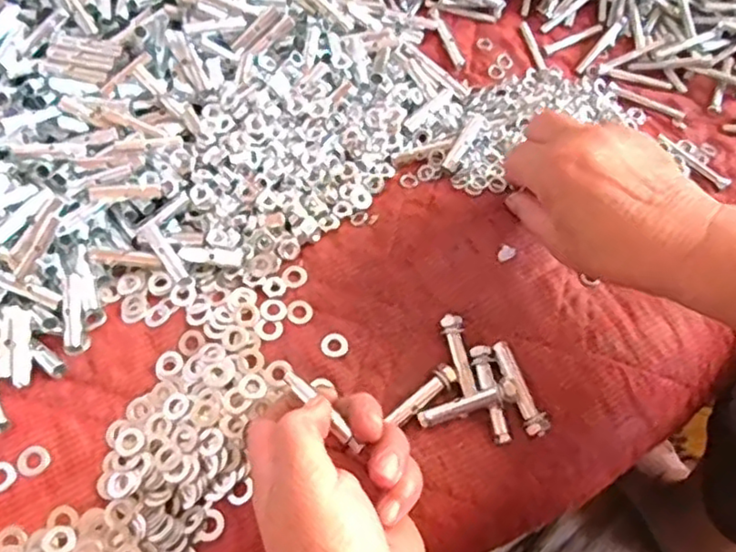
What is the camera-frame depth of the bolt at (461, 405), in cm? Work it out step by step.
Opposite edges: (417, 418), (515, 388)
Physical size parallel to the image plane ≈ 5.8 cm
Apparent size = √((515 - 417)² + (418 - 388)²) = 102 px
Focal length ≈ 640 px
Distance from the camera = focal length × physical size / apparent size = 640 × 5.8 / 102 = 36.4 cm
